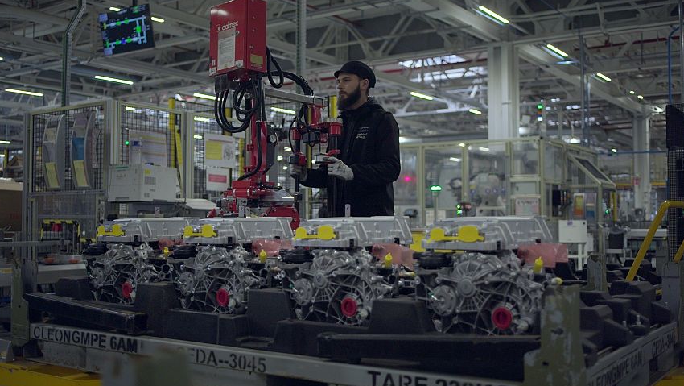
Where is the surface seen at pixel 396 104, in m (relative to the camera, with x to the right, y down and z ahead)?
(1.77, -2.89, 22.56)

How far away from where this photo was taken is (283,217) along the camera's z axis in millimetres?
3378

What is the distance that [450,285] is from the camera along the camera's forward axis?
2.36 metres

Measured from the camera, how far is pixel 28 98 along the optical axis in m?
20.5

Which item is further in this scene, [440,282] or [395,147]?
[395,147]

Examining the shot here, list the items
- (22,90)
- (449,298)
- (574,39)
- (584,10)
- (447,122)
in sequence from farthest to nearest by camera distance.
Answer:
(447,122) → (22,90) → (574,39) → (584,10) → (449,298)

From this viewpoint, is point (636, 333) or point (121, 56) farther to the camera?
point (121, 56)

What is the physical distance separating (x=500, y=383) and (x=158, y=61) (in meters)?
16.1

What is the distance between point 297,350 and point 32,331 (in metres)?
1.63

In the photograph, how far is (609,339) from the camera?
7.79 ft

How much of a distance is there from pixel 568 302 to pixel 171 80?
17.8 metres

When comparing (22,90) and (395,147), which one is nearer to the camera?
(395,147)

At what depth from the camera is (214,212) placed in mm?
4029

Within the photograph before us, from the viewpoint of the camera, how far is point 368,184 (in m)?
3.63

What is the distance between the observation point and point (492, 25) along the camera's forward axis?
13266 mm

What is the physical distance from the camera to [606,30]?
1248cm

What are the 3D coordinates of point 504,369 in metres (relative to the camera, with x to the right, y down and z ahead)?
(0.50, 0.55, 2.14)

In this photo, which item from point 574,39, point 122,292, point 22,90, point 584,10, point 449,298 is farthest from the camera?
point 22,90

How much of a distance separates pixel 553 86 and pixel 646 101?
113 inches

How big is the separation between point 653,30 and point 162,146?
1112 cm

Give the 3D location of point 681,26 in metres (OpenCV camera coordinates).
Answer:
(4.21, -2.05, 8.60)

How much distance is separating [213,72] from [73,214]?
3475mm

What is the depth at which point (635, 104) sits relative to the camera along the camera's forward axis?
2069 centimetres
